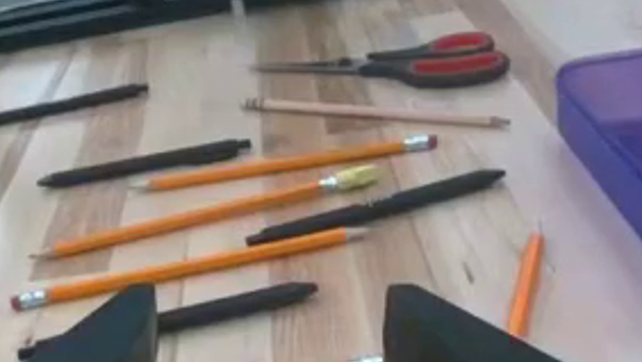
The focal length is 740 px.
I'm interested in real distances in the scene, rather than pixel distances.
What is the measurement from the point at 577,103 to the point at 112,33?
47.4 cm

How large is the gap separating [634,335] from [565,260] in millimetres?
52

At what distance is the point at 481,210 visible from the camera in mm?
399

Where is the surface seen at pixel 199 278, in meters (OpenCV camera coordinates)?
(-0.062, 0.050, 0.371)

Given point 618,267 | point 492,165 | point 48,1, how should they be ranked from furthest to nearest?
point 48,1, point 492,165, point 618,267

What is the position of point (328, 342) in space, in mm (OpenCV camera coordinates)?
(2, 70, 326)

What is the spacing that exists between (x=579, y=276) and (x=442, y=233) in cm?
6.6

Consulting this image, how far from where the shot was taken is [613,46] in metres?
0.55

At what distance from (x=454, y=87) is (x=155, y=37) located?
1.002 feet

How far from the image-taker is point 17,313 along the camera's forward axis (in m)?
0.36

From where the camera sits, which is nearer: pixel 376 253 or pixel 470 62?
pixel 376 253

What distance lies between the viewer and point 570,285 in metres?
0.34

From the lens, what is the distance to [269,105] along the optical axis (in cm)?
53.2

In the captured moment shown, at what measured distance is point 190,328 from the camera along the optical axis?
34.0cm

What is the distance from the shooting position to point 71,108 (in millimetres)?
573

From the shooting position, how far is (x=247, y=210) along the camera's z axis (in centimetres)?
41.7

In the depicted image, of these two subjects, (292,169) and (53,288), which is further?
(292,169)

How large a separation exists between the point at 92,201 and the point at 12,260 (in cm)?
6.5

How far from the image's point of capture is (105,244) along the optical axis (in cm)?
40.3

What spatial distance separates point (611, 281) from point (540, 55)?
0.811ft

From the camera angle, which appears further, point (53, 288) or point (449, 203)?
point (449, 203)

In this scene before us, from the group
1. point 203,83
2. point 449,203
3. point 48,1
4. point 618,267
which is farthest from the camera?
point 48,1

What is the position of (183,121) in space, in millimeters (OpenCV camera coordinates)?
(-100, -43, 527)
